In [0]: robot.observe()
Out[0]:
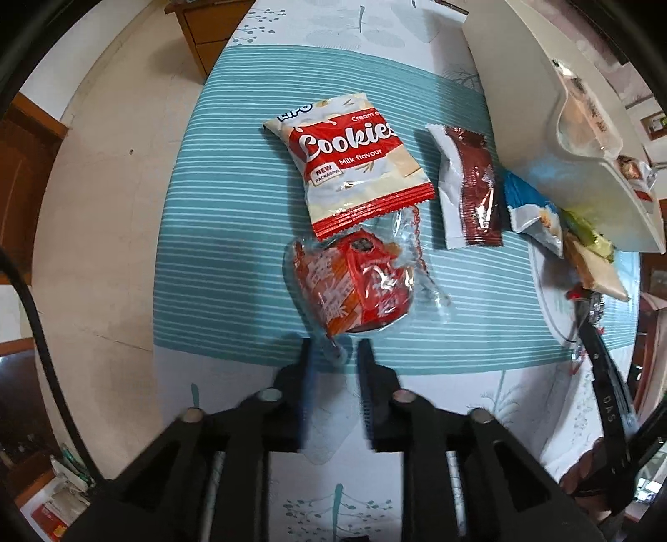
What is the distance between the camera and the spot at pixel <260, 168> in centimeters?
11.5 centimeters
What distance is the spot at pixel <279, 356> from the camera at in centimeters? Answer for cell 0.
11.2 centimeters
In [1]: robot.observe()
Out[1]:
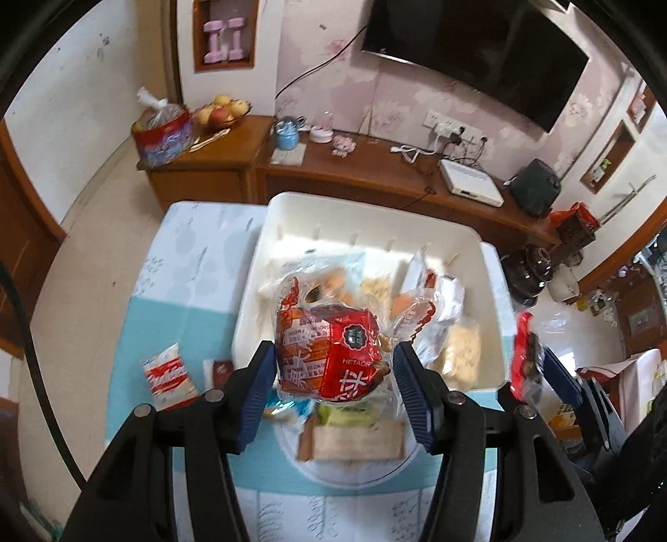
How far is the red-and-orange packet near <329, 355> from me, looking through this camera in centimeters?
10.1 centimeters
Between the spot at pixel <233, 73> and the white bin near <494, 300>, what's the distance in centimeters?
120.5 centimeters
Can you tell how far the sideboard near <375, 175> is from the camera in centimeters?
99.6 centimeters
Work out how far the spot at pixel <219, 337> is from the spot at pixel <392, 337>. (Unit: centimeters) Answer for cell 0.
8.0 centimeters
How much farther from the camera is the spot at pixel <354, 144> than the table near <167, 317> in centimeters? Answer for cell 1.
72.1 centimeters
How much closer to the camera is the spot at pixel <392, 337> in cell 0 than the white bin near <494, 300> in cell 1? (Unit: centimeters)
18.3 centimeters
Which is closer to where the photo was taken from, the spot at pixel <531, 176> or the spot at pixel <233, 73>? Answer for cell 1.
the spot at pixel <233, 73>
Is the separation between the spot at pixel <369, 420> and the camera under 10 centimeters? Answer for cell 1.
no
